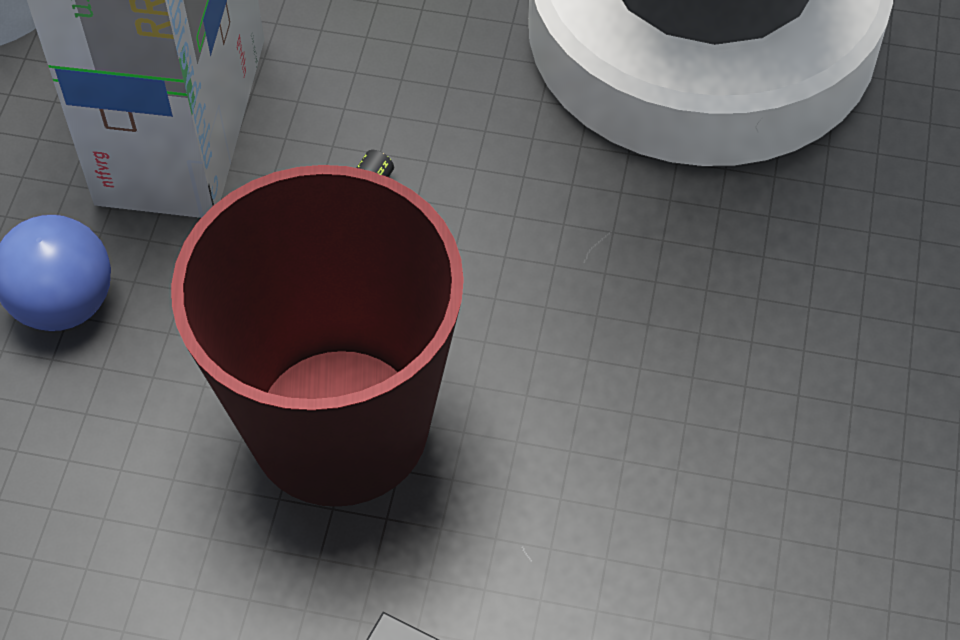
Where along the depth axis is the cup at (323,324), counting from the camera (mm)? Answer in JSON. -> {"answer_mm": 520}
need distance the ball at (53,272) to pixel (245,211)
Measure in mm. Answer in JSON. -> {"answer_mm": 75}
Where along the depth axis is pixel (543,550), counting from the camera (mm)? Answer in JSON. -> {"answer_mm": 500}
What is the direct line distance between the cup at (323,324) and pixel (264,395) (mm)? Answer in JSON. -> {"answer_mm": 86}
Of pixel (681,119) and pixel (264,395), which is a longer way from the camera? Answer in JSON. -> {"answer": "pixel (681,119)"}
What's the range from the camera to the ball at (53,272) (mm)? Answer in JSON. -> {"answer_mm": 513}
